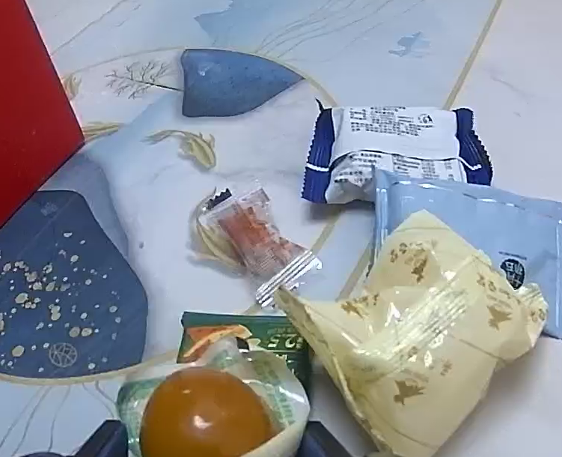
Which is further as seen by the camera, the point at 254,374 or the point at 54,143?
the point at 54,143

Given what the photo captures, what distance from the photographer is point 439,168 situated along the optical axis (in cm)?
23.2

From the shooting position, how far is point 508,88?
0.961 feet

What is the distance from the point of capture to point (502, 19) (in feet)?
1.151

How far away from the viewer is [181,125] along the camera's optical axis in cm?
29.9

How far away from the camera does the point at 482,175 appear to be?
228 millimetres

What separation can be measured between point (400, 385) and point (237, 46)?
27.0 cm

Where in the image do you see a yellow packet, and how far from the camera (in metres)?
[428,333], 0.150 metres

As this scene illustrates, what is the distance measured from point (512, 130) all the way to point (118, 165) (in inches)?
8.03

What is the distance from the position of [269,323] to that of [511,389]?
0.089 metres

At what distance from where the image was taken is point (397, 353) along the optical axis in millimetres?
148

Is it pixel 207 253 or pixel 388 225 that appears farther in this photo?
pixel 207 253

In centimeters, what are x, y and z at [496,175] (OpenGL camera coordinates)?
(10.0, 2.6, -24.6)

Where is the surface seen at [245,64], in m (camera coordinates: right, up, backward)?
(-0.020, 0.101, -0.334)

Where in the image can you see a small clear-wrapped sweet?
[256,236]

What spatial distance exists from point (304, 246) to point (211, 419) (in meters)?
0.103

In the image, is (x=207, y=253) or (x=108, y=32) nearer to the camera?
(x=207, y=253)

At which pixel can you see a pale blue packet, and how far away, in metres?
(503, 236), 0.201 metres

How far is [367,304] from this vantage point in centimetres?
16.4

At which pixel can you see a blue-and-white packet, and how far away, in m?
(398, 144), 0.240 m

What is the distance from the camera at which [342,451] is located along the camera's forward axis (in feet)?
0.364

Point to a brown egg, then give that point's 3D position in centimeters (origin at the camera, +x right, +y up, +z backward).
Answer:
[207, 445], at (-1.6, -4.9, -11.9)
